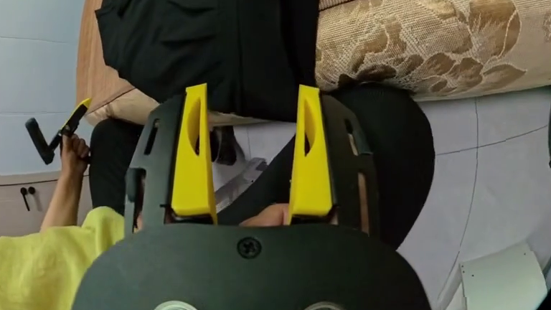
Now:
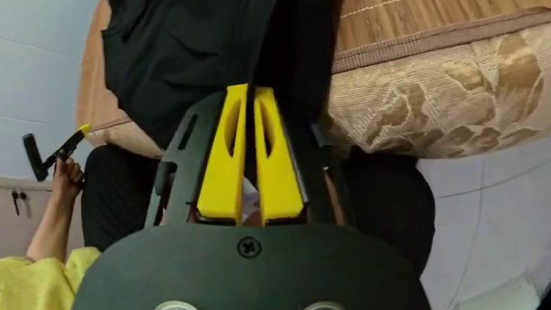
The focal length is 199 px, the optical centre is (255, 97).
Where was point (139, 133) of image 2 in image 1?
[142, 98]
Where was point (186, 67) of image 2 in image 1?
[184, 25]
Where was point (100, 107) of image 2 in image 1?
[101, 84]
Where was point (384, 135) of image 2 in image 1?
[368, 62]
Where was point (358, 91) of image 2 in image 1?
[341, 24]
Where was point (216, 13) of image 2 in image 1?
out of view
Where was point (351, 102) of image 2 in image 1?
[336, 34]
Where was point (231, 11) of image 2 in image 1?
out of view
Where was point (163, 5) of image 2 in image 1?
out of view
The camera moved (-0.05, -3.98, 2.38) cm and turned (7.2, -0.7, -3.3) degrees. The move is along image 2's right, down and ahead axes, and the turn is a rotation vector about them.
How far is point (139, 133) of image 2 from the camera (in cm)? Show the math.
In image 1: (142, 98)
Lens distortion: too large to triangulate
Depth ~ 40.9 cm
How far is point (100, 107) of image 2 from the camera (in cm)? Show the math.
In image 1: (101, 84)
Lens distortion: too large to triangulate
Depth ~ 60.9 cm
